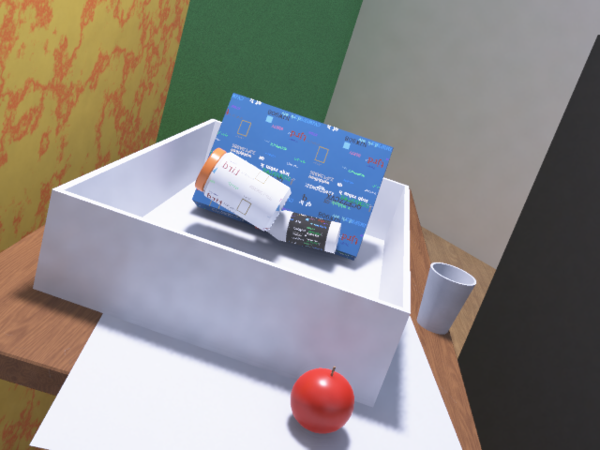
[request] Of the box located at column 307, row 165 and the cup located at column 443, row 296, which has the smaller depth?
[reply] The cup
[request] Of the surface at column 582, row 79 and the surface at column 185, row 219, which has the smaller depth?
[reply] The surface at column 185, row 219
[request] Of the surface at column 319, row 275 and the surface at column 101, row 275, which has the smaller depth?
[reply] The surface at column 101, row 275
